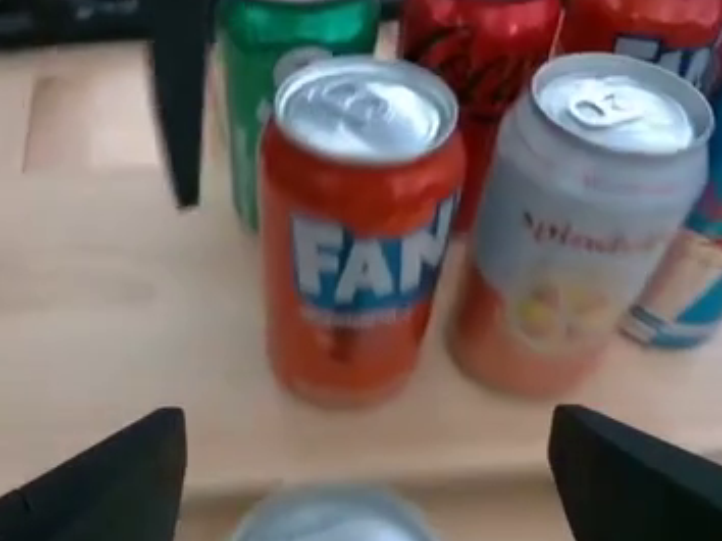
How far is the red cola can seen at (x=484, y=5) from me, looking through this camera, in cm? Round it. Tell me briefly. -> Measured from the camera, the red cola can seen at (x=484, y=5) is 24 cm away.
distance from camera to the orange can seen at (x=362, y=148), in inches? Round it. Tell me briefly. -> The camera sees the orange can seen at (x=362, y=148) at a depth of 7 in.
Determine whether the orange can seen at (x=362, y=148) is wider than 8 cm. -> No.
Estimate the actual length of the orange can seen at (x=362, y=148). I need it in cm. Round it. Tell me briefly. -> The span of the orange can seen at (x=362, y=148) along its longest direction is 12 cm.
